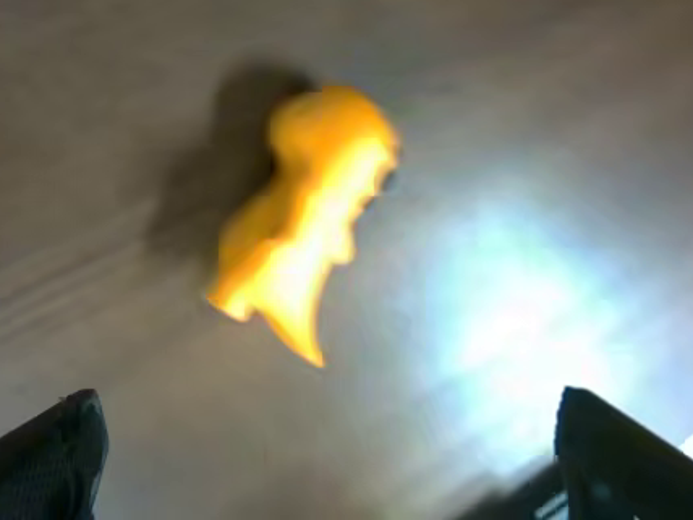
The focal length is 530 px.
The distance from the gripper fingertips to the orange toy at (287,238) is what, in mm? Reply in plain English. Straight-line range from the fingertips to the orange toy at (287,238): 191 millimetres.
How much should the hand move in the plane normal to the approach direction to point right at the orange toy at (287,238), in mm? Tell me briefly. It's 17 millimetres left and 52 millimetres down.
